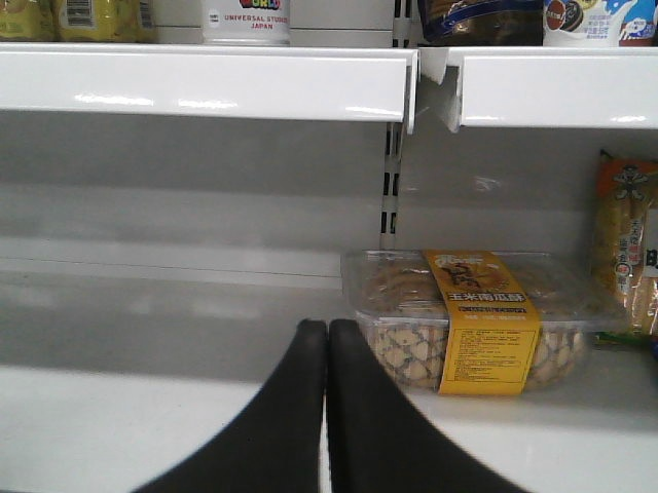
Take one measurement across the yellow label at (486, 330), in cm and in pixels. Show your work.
Real size ≈ 14.5 cm
Opposite edges: (478, 252), (493, 393)
Size in pixels = √((493 - 478)² + (393 - 252)²) = 142 px
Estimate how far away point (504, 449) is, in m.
0.402
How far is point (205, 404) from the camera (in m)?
0.452
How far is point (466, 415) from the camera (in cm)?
43.8
